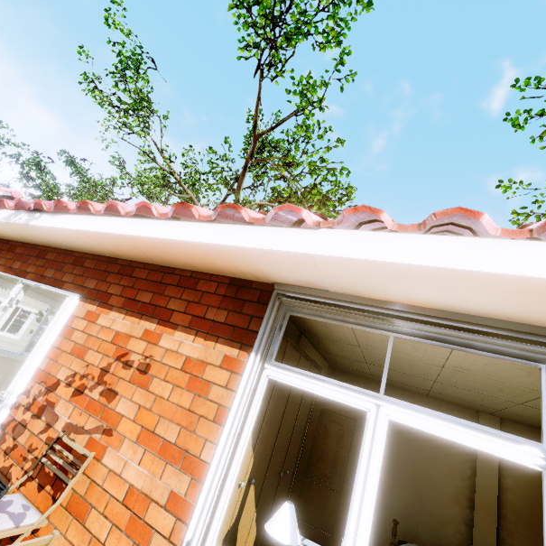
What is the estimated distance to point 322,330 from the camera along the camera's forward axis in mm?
3904

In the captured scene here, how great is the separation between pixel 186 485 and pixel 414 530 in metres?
5.07

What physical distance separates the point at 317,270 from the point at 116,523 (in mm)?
2352

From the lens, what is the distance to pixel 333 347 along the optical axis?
15.2ft

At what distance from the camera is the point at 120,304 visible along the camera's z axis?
10.5ft

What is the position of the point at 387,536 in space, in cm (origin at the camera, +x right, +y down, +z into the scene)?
(198, 455, 503)

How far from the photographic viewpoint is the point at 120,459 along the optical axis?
2334mm

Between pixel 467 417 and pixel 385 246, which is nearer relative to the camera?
pixel 385 246

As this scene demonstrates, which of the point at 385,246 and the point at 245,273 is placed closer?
the point at 385,246

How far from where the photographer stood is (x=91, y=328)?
3.20 metres

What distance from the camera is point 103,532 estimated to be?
6.92ft

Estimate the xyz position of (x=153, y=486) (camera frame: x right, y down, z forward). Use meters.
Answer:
(-0.88, 1.58, 2.14)

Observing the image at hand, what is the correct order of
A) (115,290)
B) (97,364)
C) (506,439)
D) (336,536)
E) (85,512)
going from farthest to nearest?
(336,536) > (115,290) > (97,364) > (85,512) > (506,439)

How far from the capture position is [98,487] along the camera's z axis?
90.0 inches

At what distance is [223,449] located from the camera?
2.08 metres

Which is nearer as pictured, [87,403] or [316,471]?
[87,403]

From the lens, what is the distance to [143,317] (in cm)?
300

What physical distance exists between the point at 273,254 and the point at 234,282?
2.79 ft

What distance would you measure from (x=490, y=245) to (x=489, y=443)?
1.11 m

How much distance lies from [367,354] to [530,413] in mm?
2484

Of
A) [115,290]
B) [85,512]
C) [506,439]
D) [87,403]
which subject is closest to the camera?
[506,439]

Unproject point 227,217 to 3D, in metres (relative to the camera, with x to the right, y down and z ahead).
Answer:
(-0.40, -0.48, 2.52)

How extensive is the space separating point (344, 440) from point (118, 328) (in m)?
4.35
